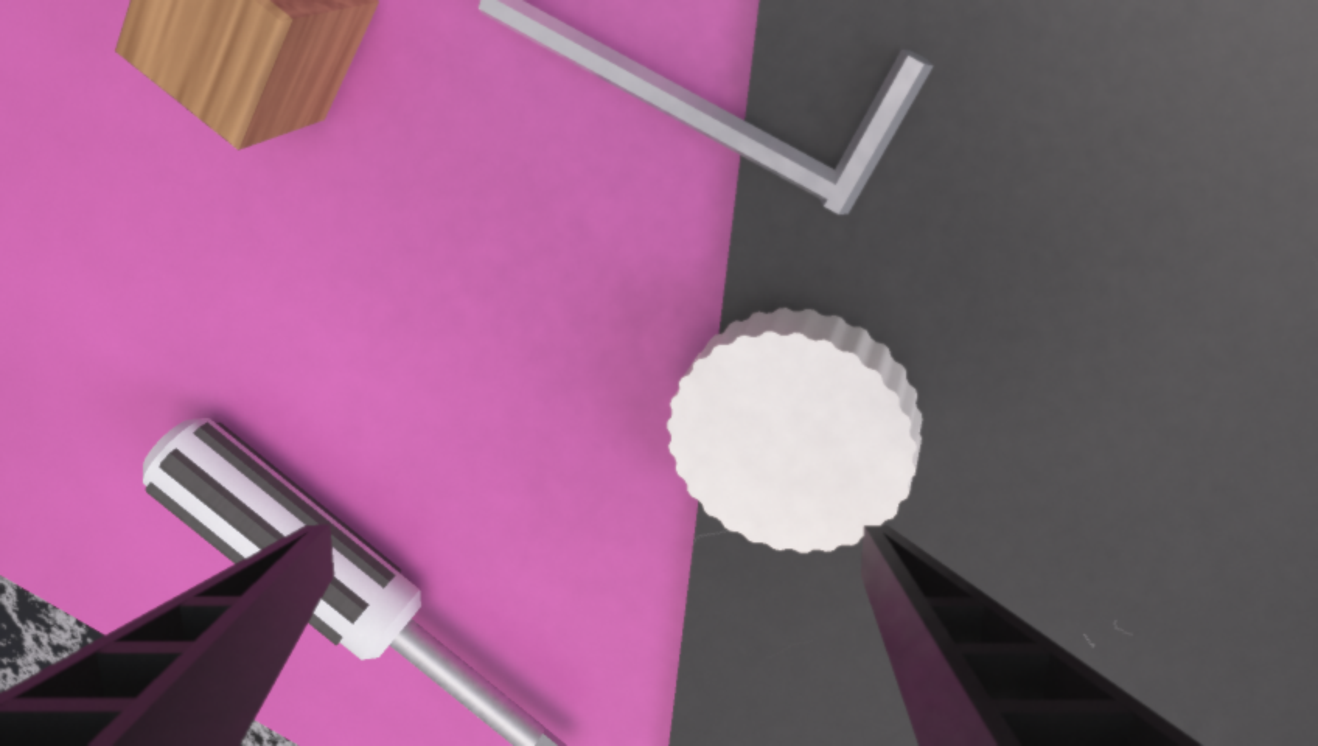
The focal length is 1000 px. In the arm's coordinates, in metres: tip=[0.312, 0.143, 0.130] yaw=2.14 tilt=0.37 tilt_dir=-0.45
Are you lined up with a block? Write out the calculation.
Block: at (246, 59)
Going straight down, the gripper lands at: (685, 411)
Gap right in the image ≈ -0.078 m
Gap up in the image ≈ 0.065 m
Image right, in the arm's axes = (cos(yaw), sin(yaw)) = (cos(2.14), sin(2.14)) = (-0.539, 0.842)
Image up, in the arm's axes = (-sin(yaw), cos(yaw)) = (-0.842, -0.539)
Move = gap right × image right + gap up × image up = -0.078 × (-0.539, 0.842) + 0.065 × (-0.842, -0.539) = (-0.013, -0.101) m
Goal = tip + move = (0.312, 0.143) + (-0.013, -0.101) = (0.299, 0.042) m
Distance to move = √((-0.013)² + (-0.101)²) = 0.102 m
Lined up (within 0.02 m)? 0.102 ≥ 0.02, so no
